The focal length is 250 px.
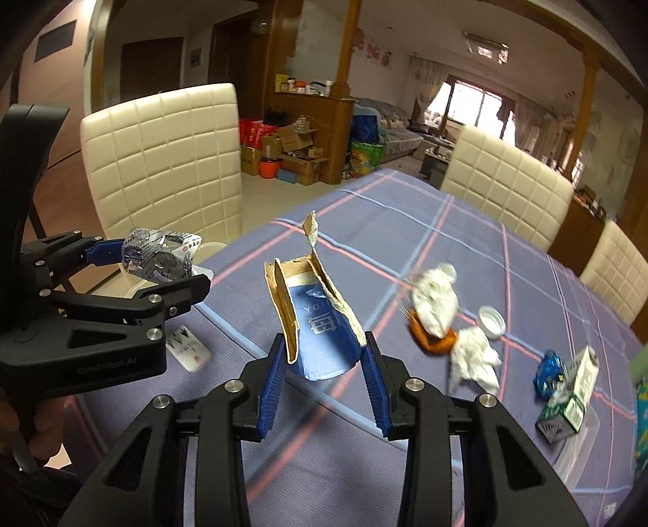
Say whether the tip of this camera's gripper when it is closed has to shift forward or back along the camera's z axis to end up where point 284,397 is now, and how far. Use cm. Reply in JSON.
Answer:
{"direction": "forward", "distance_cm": 3.7}

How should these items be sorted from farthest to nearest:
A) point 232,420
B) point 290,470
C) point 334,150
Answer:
point 334,150 > point 290,470 > point 232,420

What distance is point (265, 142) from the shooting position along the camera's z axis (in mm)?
2090

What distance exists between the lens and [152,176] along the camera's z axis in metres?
0.411

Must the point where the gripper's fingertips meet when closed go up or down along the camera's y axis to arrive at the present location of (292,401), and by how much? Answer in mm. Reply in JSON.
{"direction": "down", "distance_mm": 55}

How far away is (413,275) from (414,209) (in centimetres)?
19.5

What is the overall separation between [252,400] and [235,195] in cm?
64.7

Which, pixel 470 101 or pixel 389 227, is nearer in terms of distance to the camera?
pixel 389 227

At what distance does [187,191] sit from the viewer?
0.505m

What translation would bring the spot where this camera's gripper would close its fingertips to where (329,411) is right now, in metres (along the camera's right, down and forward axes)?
(0.003, 0.062, 0.033)

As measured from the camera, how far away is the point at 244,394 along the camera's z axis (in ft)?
0.240

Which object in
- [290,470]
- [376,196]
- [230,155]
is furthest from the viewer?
[230,155]

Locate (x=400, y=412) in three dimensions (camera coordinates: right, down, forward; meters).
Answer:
(0.024, 0.043, 0.068)

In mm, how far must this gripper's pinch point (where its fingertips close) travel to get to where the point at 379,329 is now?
108

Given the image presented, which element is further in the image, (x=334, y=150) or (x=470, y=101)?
(x=470, y=101)

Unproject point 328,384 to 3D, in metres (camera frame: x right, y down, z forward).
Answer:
(0.004, 0.083, 0.179)

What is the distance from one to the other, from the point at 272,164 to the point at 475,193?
2.033m

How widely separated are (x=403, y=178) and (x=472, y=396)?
20.28 inches

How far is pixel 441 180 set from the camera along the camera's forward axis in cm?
274.8

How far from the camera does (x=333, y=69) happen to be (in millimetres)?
1754

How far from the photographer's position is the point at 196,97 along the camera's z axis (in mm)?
398

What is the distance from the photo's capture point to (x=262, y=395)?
7.5cm

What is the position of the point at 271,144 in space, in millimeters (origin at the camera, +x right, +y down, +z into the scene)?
(-495, -1233, 2067)

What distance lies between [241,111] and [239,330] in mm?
2941

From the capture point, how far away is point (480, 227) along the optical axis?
432mm

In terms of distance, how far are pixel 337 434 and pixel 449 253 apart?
295 mm

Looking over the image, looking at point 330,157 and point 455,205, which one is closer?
point 455,205
